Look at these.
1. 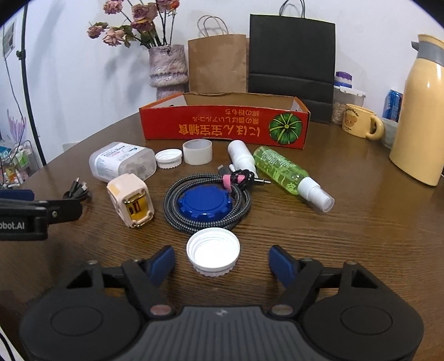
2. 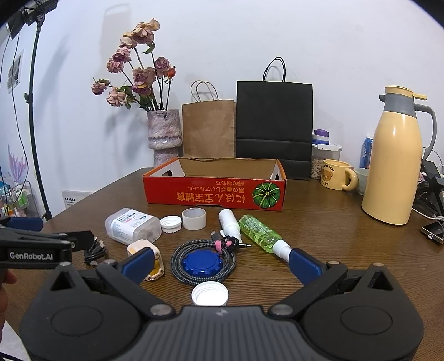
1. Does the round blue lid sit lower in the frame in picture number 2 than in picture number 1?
Yes.
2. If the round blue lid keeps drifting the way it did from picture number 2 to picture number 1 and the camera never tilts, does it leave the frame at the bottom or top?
Top.
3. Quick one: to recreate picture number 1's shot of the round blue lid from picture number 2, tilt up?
No.
